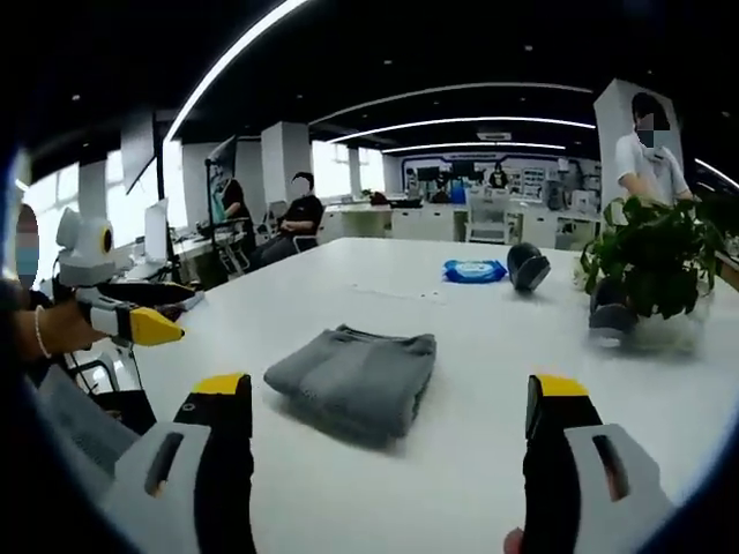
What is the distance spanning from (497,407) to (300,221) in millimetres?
2575

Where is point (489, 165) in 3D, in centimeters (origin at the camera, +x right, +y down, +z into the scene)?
(284.8, -276.2, 568.3)

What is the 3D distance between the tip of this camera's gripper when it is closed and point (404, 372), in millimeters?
167

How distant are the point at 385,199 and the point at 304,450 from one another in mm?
3985

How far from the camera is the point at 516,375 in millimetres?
295

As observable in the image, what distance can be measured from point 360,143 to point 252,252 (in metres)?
5.050

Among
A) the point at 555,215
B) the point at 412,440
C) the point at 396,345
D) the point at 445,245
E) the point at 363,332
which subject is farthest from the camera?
the point at 555,215

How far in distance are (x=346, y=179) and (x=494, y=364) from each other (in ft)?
21.337

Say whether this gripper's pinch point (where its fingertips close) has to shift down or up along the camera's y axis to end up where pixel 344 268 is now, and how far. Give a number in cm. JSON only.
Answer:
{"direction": "up", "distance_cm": 5.7}

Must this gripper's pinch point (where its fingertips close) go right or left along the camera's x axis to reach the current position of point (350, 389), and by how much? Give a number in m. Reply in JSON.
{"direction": "left", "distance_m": 0.048}

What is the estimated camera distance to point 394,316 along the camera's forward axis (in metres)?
0.503

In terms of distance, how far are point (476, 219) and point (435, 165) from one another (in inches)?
164.97

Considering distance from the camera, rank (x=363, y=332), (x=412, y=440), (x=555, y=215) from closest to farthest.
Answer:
1. (x=412, y=440)
2. (x=363, y=332)
3. (x=555, y=215)

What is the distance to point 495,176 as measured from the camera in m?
5.474

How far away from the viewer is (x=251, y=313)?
542 millimetres

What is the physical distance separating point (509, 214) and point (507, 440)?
8.857ft

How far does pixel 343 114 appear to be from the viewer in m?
4.571

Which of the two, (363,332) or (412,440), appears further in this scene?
(363,332)

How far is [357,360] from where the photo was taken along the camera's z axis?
312 millimetres

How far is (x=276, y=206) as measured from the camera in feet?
12.163

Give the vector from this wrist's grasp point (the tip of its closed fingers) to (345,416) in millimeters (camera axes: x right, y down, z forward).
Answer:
(-52, 108, 106)

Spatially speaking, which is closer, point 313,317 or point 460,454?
point 460,454

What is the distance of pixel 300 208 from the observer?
2.526m

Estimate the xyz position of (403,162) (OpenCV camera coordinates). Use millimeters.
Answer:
(589, -2974, 6343)

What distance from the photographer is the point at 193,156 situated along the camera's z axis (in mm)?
3341

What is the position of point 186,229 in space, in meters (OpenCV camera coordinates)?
(-3.668, -0.745, 3.447)
